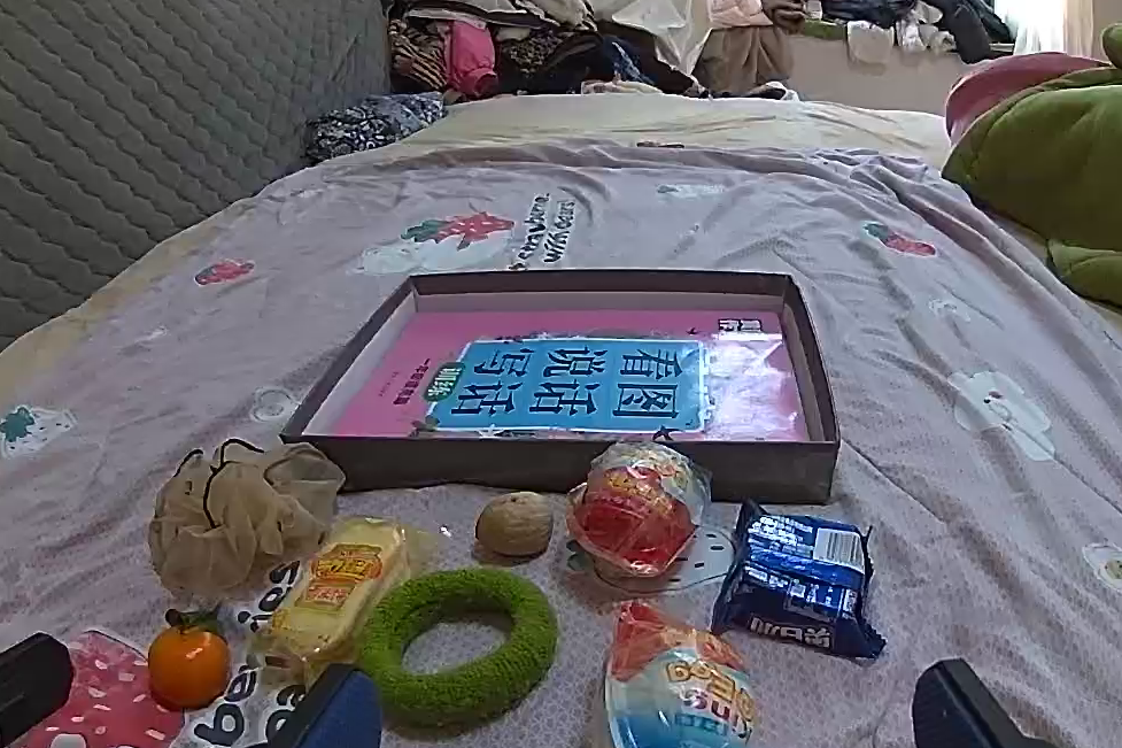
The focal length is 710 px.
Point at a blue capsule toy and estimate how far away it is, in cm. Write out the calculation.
Position in the image: (680, 715)
Endpoints: (600, 693), (748, 744)
Span in pixels = √((748 - 600)² + (744 - 693)²) = 157 px
Actual span ≈ 4.5 cm
Depth = focal length · actual span / span in pixels = 710 · 4.5 / 157 = 20.4 cm
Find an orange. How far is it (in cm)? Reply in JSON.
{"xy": [186, 664], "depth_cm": 23.4}
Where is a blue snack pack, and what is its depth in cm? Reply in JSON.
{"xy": [795, 578], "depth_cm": 27.4}
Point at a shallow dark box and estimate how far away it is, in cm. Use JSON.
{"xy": [543, 467], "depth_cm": 35.0}
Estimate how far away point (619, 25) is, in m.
2.005
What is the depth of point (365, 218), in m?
0.733
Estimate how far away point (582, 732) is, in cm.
23.1
